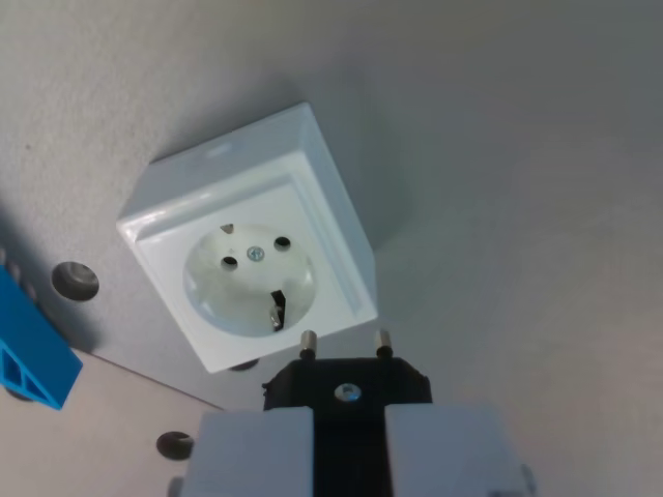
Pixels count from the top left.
**Question:** Relative to the spot at pixel (x=368, y=302), how far back does the spot at pixel (x=629, y=352) sit (centimetres)? Digits only.
**Answer:** 6.4

**Question:** How much distance separates the camera from the spot at pixel (x=306, y=316) (centimetres)? Digits only.
**Answer:** 19.6

**Question:** How far from the spot at pixel (x=256, y=391) is the spot at pixel (x=159, y=50) (centimetres)? Digits only.
**Answer:** 14.0

